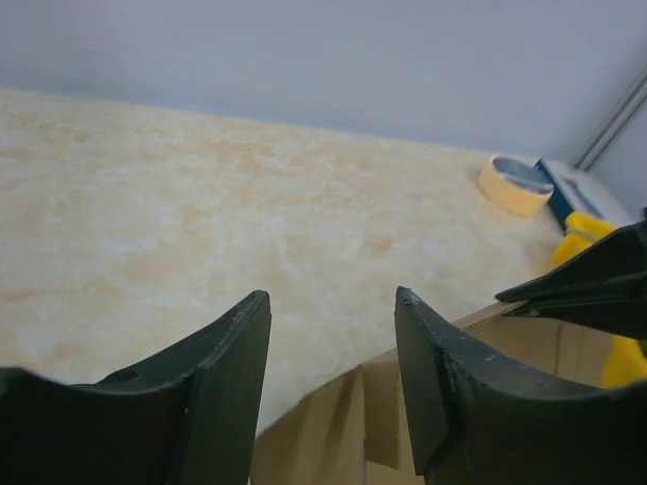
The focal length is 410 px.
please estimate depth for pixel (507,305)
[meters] 0.226 m or so.
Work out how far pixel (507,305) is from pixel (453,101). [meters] ~0.526 m
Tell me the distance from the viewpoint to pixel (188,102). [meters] 0.552 m from the camera.
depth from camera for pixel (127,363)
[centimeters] 27.5 cm or so.
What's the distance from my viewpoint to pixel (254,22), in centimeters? About 50.4 cm from the camera.
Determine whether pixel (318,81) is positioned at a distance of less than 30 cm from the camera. No
